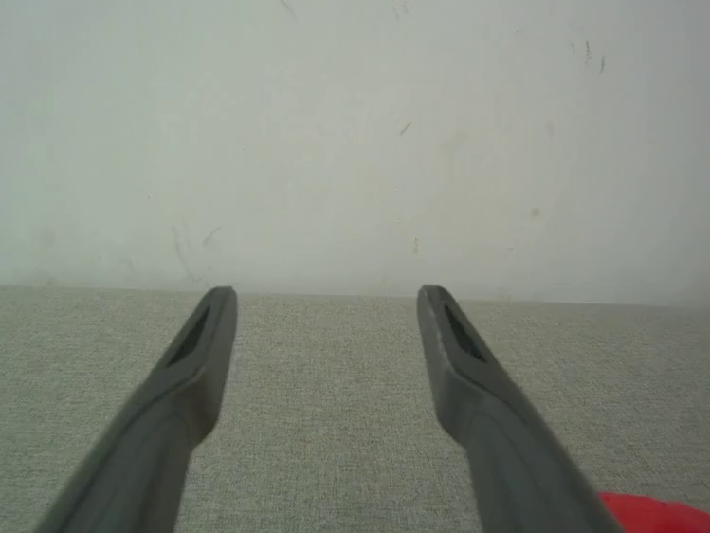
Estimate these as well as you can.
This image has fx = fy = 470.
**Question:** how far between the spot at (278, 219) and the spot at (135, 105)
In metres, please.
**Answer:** About 0.181 meters.

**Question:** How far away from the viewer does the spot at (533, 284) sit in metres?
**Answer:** About 0.563 meters.

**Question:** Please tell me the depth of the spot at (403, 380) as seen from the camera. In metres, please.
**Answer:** About 0.304 meters.

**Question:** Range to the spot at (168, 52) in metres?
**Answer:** About 0.418 meters.

